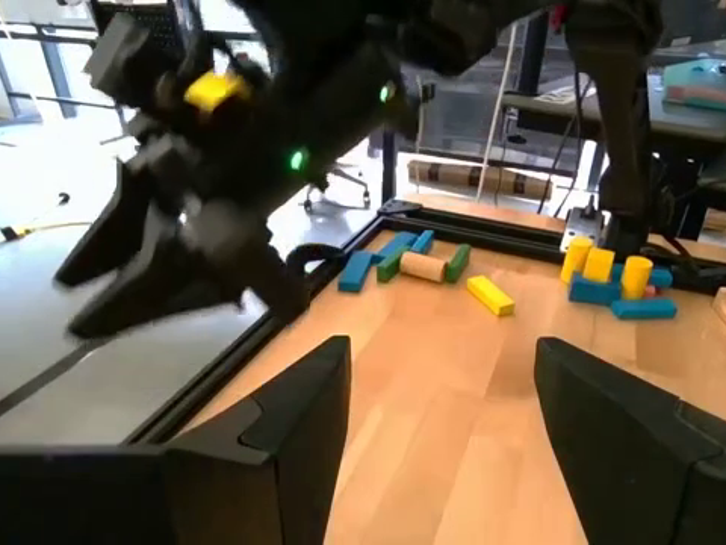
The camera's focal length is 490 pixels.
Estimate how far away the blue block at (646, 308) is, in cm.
58.0
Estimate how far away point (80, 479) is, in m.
0.035
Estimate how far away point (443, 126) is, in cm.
330.7
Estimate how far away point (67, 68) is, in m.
3.711
